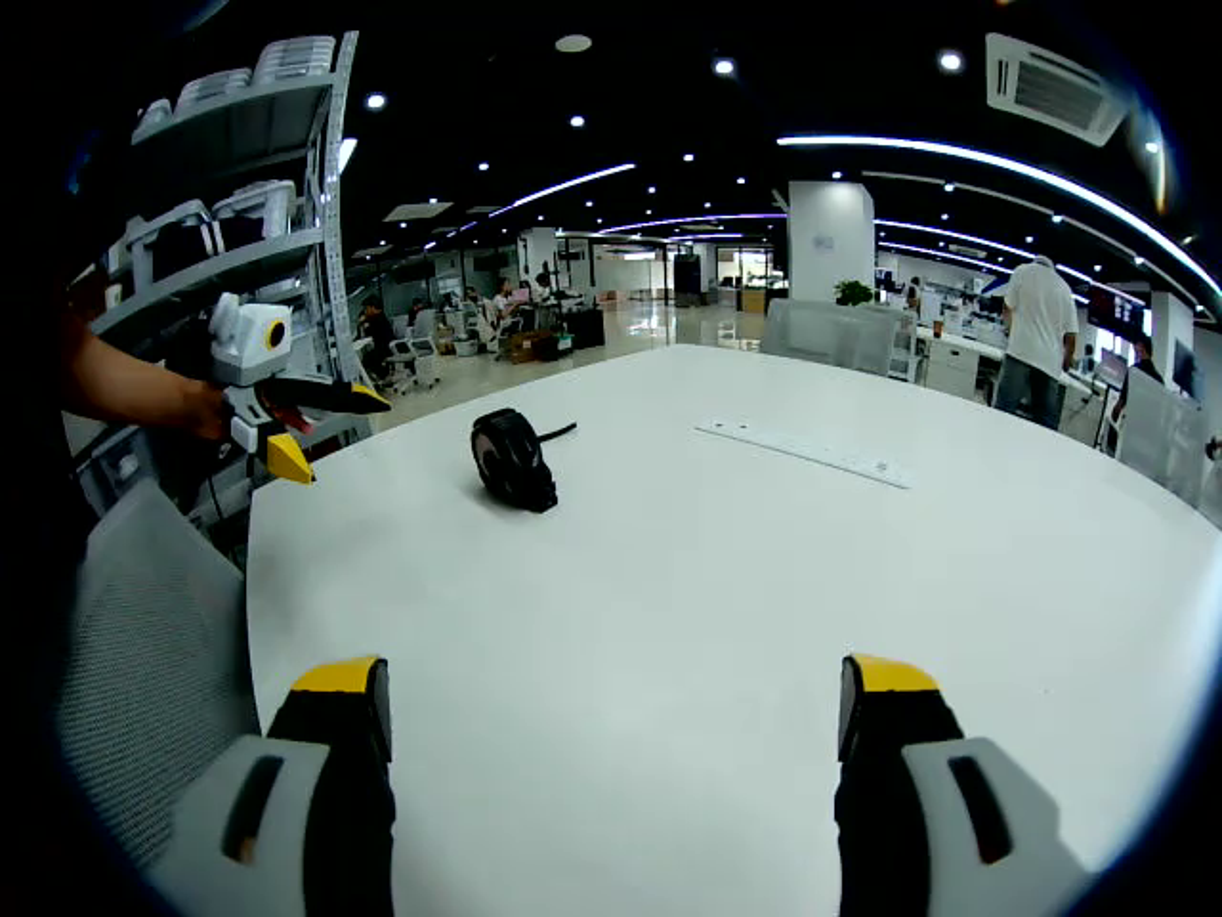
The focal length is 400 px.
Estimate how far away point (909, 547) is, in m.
0.289
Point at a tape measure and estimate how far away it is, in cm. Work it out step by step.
Position in the image: (514, 459)
Opposite edges: (505, 501), (525, 419)
Apparent span = sqrt((525 - 505)^2 + (501 - 419)^2) = 84 px
Physical span: about 8.3 cm
Distance from the camera = focal length * physical span / apparent span = 400 * 8.3 / 84 = 39.5 cm
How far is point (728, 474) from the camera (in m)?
0.427
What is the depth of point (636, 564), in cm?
30.7
